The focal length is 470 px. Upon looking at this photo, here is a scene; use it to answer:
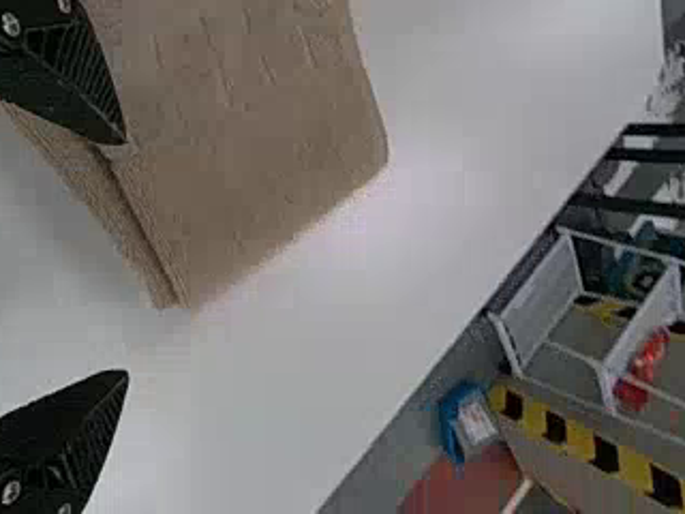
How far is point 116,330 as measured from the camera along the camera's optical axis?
0.864ft

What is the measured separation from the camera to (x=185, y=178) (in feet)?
0.781

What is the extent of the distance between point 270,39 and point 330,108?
54 mm

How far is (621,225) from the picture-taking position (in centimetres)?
247.9

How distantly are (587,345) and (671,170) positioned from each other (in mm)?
1331

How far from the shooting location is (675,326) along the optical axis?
2.016 metres

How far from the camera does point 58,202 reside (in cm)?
23.0

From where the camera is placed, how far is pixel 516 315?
1983 millimetres

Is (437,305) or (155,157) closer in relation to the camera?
(155,157)

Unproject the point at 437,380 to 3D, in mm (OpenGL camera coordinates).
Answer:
(374, -491, -1885)

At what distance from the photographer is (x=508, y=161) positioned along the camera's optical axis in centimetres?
46.1

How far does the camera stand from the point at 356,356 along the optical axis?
390 millimetres

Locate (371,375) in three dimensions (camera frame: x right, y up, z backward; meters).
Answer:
(0.024, -0.103, -0.406)

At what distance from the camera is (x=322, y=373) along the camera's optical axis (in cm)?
37.2

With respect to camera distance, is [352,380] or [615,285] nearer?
[352,380]

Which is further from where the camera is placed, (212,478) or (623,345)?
(623,345)

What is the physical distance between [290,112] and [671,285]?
6.582ft

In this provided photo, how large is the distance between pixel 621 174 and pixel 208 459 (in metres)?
2.588

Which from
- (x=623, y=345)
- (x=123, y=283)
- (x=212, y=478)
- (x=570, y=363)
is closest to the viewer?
(x=123, y=283)

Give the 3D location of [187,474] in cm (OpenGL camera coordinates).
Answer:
(-10.8, -15.1, -31.6)

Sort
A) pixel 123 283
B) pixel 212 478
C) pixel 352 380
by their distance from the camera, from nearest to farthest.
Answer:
pixel 123 283 → pixel 212 478 → pixel 352 380

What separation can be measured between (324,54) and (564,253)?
2076 mm

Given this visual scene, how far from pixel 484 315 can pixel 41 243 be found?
6.239 ft
